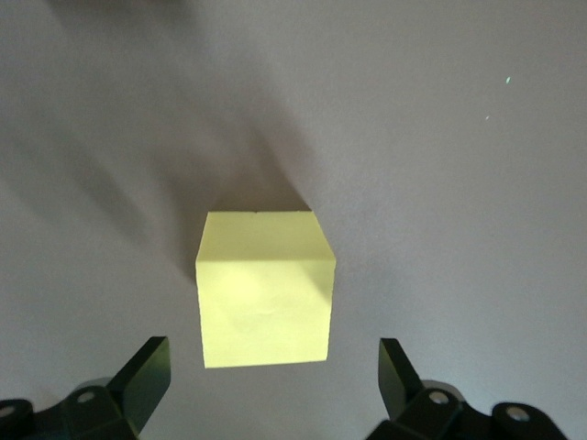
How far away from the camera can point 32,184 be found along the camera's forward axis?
0.187m

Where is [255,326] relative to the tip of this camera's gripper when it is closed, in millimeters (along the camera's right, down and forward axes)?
(-9, -14, 1)

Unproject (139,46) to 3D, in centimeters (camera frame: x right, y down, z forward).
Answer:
(-7.5, -8.5, 16.9)

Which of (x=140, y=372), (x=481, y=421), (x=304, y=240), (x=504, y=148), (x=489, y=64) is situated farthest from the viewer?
(x=504, y=148)

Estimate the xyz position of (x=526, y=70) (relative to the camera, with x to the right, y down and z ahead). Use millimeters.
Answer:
(130, -87, 199)

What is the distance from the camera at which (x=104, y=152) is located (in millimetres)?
185

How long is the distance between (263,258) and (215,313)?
34mm

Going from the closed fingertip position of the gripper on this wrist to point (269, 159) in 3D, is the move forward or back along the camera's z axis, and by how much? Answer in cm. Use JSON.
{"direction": "forward", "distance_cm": 3.5}

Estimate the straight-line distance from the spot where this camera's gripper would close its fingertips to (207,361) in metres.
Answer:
0.033

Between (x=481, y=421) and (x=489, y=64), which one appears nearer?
(x=481, y=421)

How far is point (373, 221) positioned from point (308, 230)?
56mm

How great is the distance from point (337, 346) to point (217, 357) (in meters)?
0.114

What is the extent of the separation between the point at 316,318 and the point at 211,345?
51mm

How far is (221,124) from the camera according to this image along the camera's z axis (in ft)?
0.617

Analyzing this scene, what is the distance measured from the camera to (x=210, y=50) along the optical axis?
0.570 feet

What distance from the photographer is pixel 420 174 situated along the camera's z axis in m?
0.215

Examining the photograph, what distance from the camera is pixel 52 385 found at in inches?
9.38

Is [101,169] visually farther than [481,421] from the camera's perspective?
Yes

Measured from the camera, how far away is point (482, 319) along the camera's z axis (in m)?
0.268

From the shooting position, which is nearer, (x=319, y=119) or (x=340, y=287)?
(x=319, y=119)

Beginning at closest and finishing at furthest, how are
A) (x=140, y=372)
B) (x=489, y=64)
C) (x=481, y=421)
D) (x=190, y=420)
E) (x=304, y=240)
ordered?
(x=481, y=421) → (x=140, y=372) → (x=304, y=240) → (x=489, y=64) → (x=190, y=420)

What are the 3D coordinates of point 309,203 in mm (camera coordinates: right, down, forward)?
(8, -12, 213)

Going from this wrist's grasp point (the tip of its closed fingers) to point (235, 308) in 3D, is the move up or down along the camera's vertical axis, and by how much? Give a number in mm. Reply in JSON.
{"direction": "up", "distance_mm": 24}

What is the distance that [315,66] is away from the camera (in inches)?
7.21

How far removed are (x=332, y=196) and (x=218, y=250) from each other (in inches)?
3.24

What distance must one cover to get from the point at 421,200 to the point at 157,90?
0.534ft

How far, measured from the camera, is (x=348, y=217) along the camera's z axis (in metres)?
0.219
